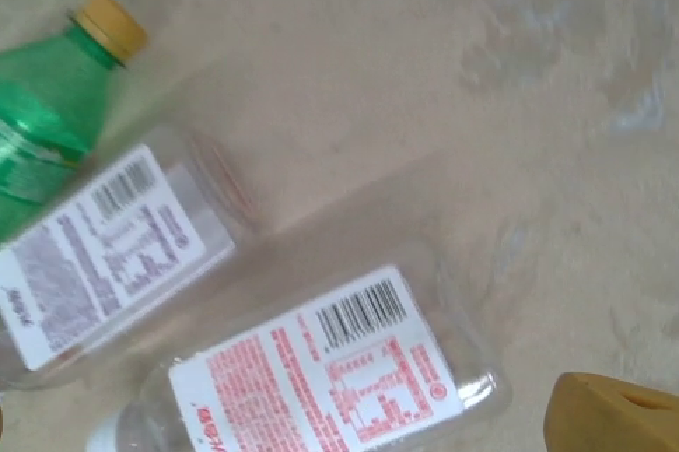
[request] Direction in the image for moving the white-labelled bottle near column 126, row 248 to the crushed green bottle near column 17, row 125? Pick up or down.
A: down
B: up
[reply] B: up
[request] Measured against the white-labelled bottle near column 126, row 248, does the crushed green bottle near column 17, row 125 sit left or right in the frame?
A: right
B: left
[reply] B: left
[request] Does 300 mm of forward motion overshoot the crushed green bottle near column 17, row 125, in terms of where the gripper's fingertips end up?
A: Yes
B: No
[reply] A: Yes
